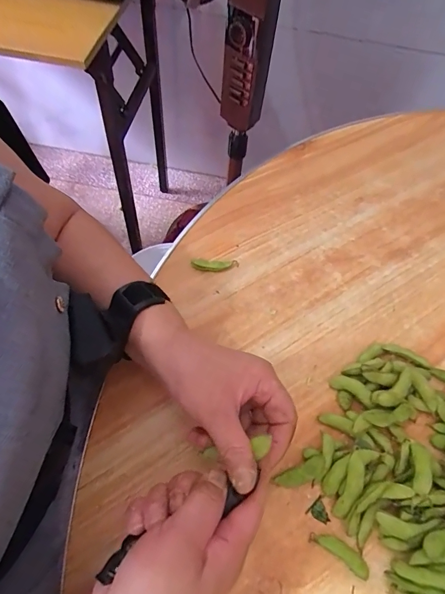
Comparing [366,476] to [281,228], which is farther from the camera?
[281,228]

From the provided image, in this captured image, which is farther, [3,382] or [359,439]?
[359,439]

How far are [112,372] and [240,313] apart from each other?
0.145m

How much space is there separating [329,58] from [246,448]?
4.982ft

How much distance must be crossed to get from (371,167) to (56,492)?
0.556 m

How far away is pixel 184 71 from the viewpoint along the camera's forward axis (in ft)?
4.320

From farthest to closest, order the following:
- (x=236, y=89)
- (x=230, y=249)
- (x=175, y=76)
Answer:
(x=175, y=76), (x=236, y=89), (x=230, y=249)

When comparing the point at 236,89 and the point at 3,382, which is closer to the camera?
the point at 3,382

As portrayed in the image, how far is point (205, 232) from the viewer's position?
1.518 ft

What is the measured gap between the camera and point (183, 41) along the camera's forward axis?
1211 mm

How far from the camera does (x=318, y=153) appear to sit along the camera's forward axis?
0.563m

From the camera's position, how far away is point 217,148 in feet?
5.163

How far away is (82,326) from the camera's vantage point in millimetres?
303

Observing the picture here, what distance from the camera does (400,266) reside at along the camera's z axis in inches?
17.96

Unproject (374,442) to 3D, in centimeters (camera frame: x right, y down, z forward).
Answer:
(13.7, 13.1, 34.1)

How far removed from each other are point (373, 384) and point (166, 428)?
0.653 ft

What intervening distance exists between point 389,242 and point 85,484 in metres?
0.430

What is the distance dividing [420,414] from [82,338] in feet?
1.044

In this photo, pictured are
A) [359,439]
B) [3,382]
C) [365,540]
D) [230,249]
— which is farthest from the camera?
[230,249]

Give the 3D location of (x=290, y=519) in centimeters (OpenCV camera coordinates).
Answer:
(5.7, 18.6, 31.6)

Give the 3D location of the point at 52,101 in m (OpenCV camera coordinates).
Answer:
(-0.674, -0.774, 1.499)

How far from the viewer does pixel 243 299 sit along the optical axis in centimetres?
42.1

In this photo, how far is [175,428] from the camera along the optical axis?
349 millimetres
